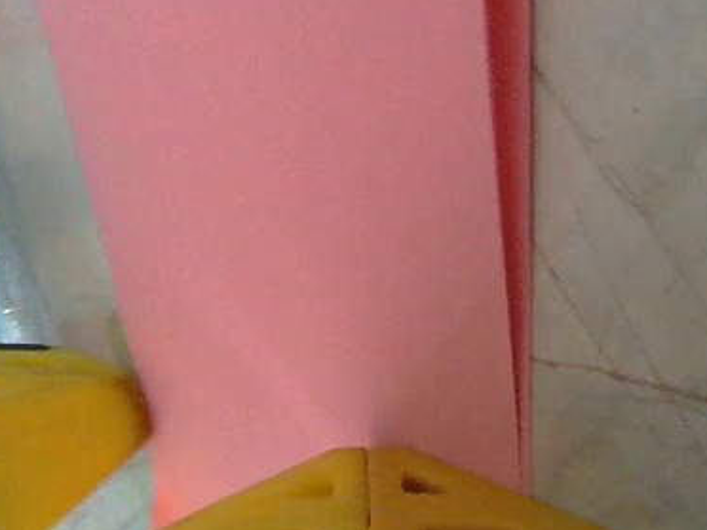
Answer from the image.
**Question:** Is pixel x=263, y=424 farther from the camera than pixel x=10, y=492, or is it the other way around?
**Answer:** pixel x=10, y=492

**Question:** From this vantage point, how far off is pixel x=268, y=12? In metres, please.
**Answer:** 0.070

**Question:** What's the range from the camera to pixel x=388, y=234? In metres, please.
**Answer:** 0.069

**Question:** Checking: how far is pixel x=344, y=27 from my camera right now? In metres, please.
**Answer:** 0.063

